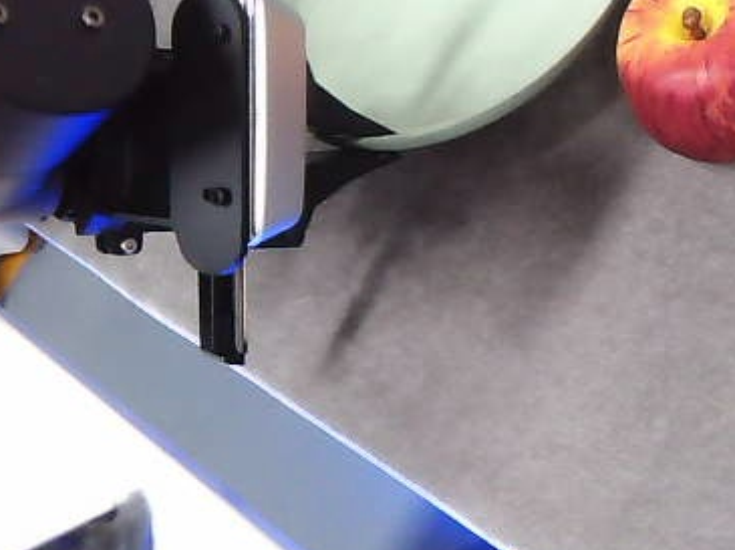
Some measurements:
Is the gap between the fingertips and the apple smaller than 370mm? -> Yes
